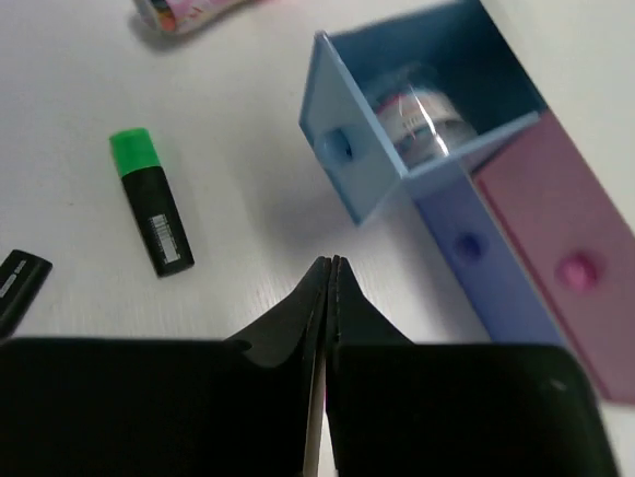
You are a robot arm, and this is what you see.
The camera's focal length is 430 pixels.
Q: I want to know how far the pink drawer seen at (620, 317) is from the camera.
1: 12.3 cm
2: 20.4 cm
A: 2
Q: how long is the green-capped highlighter seen at (142, 175) actually, not in the image
1: 10.5 cm
2: 19.1 cm
3: 34.5 cm
A: 1
Q: 3.7 cm wide hole, the green-capped highlighter seen at (142, 175) pass or not
1: Yes
2: No
A: 1
Q: Tell me the distance between the camera and the green-capped highlighter seen at (142, 175).
1: 62.7 cm
2: 28.6 cm
3: 137.2 cm
4: 300.2 cm
A: 2
Q: How far off is the green-capped highlighter seen at (142, 175) from the pink knob seen at (576, 271)?
1: 274.3 cm
2: 26.8 cm
3: 126.4 cm
4: 58.2 cm
A: 2
